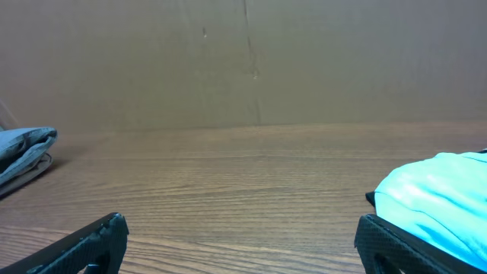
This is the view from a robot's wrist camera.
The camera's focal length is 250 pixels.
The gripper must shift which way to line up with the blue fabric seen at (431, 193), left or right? right
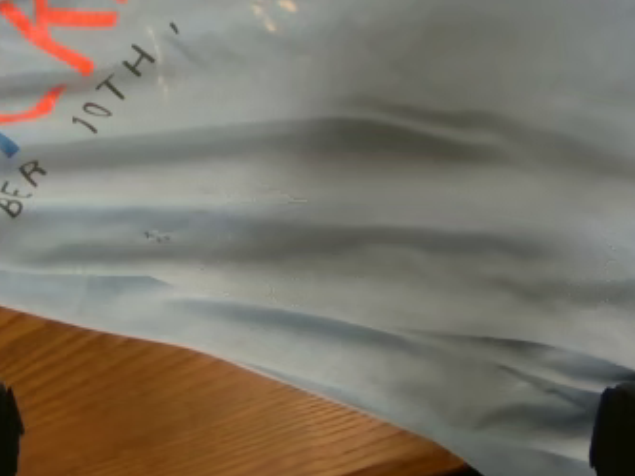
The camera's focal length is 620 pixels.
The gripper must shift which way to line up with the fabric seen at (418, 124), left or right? right
